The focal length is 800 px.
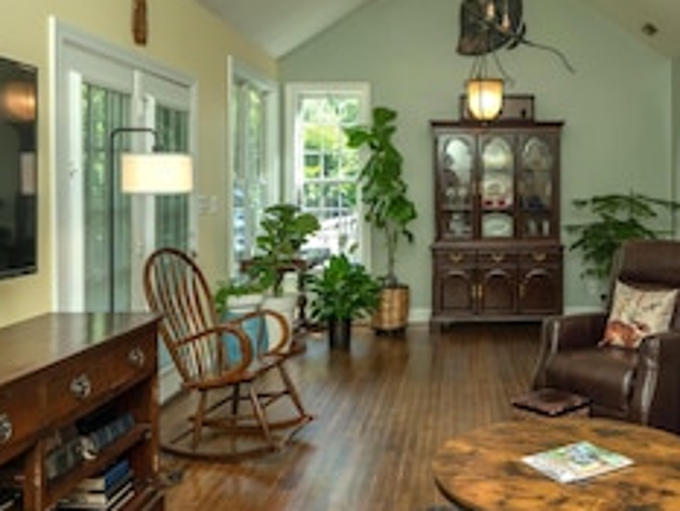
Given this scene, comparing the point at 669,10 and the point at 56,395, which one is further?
the point at 669,10

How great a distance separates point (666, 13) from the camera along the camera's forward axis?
632 centimetres

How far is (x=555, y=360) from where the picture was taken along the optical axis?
408 cm

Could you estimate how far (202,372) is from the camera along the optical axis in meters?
4.23

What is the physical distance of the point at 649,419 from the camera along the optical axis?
3.58 metres

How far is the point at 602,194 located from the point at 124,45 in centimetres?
505

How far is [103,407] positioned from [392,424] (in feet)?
5.76

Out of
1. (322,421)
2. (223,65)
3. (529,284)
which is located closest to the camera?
(322,421)

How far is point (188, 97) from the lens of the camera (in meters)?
5.33

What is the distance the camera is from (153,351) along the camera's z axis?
3394mm

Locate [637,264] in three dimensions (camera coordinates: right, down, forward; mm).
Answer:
(1706, 49, 4344)

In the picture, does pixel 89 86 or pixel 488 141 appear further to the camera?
pixel 488 141

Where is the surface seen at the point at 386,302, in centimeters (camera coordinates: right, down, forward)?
(47, 40, 725)

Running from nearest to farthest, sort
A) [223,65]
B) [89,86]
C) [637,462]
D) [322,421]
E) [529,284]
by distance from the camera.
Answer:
[637,462]
[89,86]
[322,421]
[223,65]
[529,284]

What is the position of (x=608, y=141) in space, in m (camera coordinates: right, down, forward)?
(2.70, -1.14, 7.58)

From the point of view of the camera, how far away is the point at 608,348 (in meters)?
4.11

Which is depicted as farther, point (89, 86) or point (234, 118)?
point (234, 118)

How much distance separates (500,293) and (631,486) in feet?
16.8

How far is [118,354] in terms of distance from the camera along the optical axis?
3.11 metres

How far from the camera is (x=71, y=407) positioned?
2744 mm

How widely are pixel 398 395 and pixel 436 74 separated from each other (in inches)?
147

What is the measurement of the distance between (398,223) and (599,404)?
403 centimetres

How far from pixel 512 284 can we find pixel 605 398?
11.7 feet
